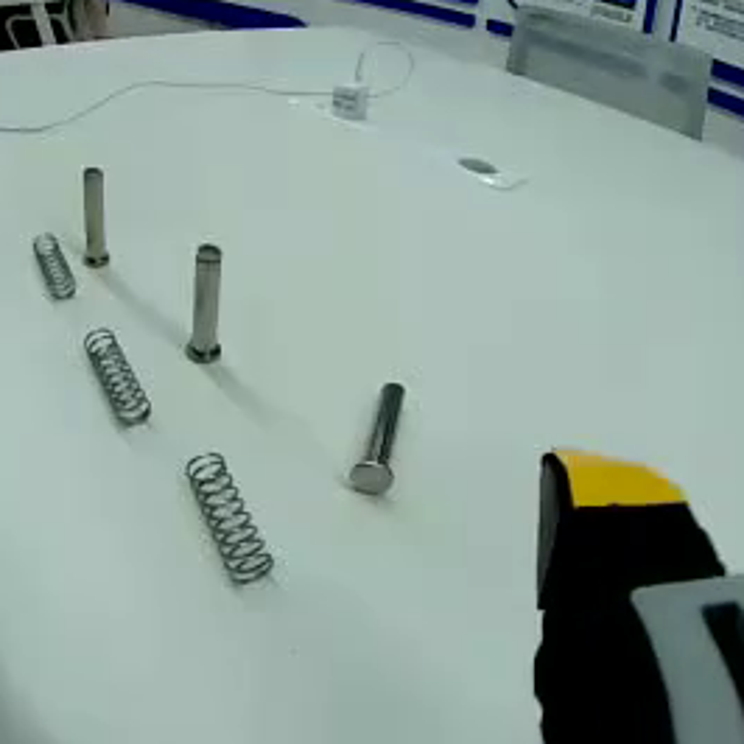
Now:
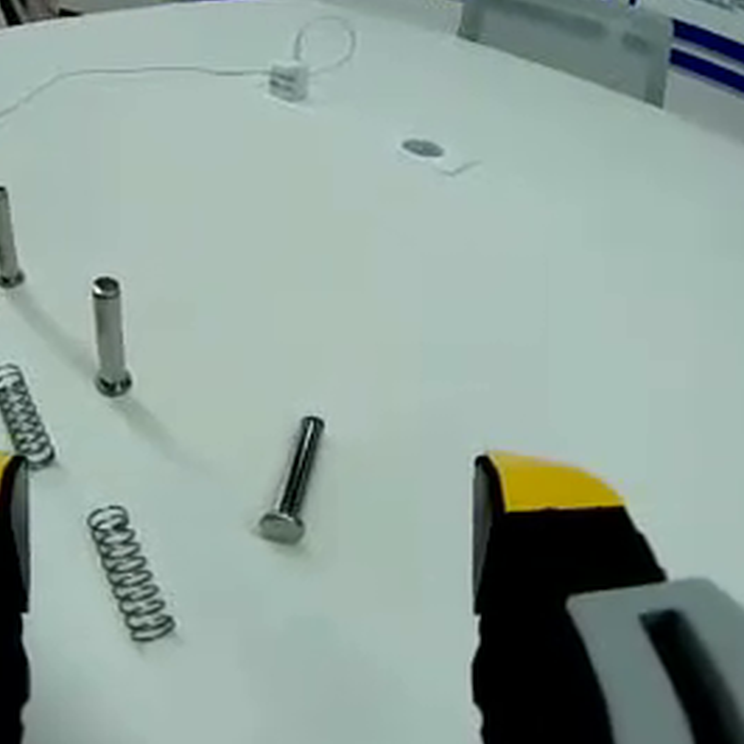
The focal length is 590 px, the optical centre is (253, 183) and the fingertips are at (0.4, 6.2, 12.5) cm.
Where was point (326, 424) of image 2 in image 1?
[407, 391]
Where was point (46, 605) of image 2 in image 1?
[143, 548]
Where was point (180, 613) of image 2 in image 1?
[276, 557]
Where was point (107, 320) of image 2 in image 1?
[206, 287]
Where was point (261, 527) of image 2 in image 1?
[352, 477]
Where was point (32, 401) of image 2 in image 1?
[127, 362]
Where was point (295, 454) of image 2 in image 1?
[380, 415]
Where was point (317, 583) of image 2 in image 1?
[403, 533]
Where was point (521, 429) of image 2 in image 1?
[581, 413]
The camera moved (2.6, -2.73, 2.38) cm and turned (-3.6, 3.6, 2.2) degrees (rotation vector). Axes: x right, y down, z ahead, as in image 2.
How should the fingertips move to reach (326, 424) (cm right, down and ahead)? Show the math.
Same point in image 1: (407, 391)
Lens distortion: large, but it has little effect on this depth
With the camera's turn undone = (407, 391) rotated by (3.6, -3.6, -2.2) degrees = (372, 342)
Shift in y = 342 − 424 = -82 px
Pixels from centre = 342 − 183 = 159 px
Depth = (focal length × move down − pixels from centre × move ahead) ÷ shift = (590 × (-2.73) − 159 × 2.38) ÷ (-82) = (-1610.7 − 378.42) ÷ (-82) = -1989.12 ÷ (-82) = 24.3 cm
Right of the camera ≈ 3.2 cm
Down from the camera ≈ 10.6 cm
Offset = (right, down, depth) − fingertips = (3.2, 10.6, 24.3) − (0.4, 6.2, 12.5) = (2.8, 4.4, 11.8) cm
Is that point where the fingertips would close? no
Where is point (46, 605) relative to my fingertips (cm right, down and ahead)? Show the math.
Same point in image 1: (143, 548)
Lens distortion: too large to triangulate
Depth ≈ 15.4 cm
Right of the camera ≈ -7.1 cm
Down from the camera ≈ 14.4 cm
Offset = (right, down, depth) − fingertips = (-7.1, 14.4, 15.4) − (0.4, 6.2, 12.5) = (-7.5, 8.2, 2.9) cm
Is that point where the fingertips would close? no
